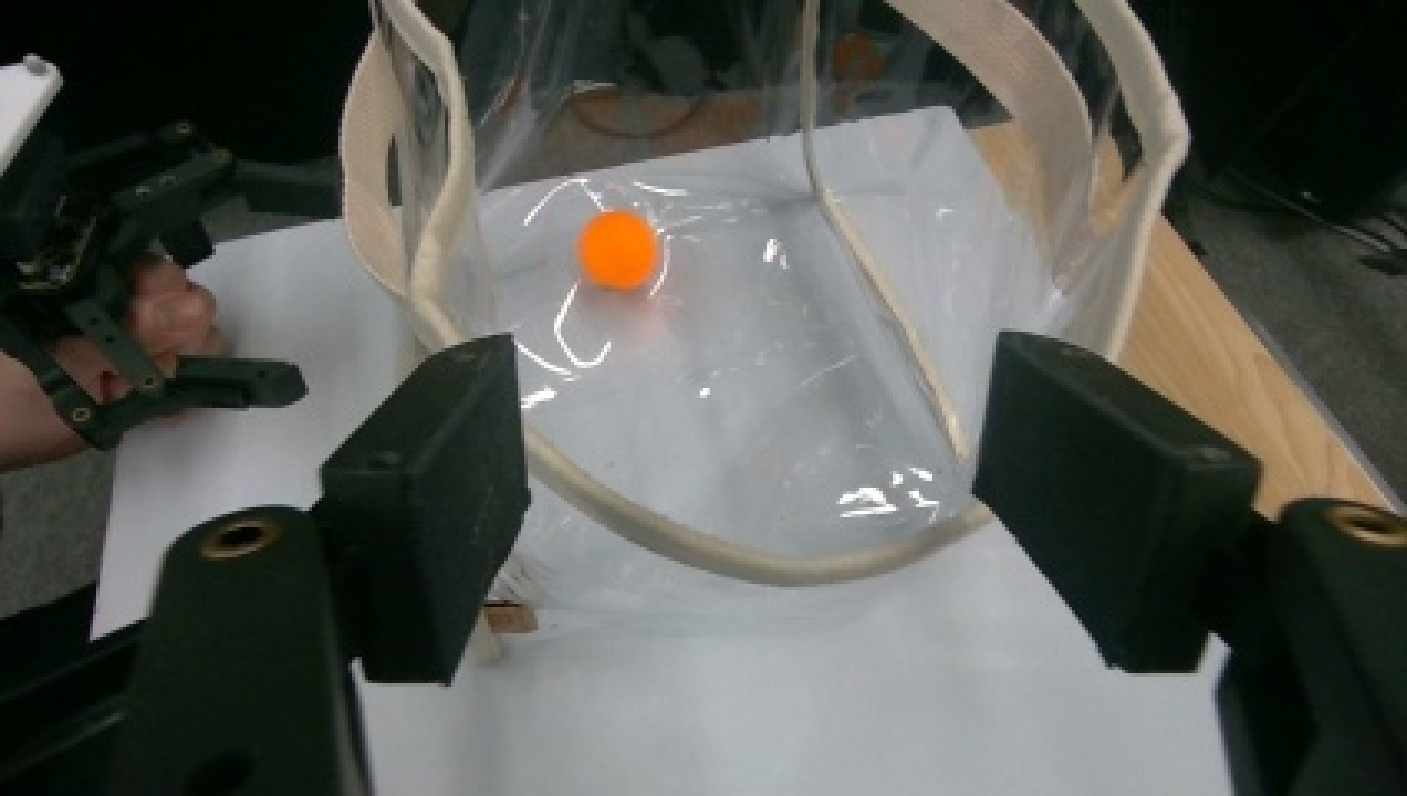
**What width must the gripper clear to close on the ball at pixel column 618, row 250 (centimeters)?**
Approximately 4.3 centimeters.

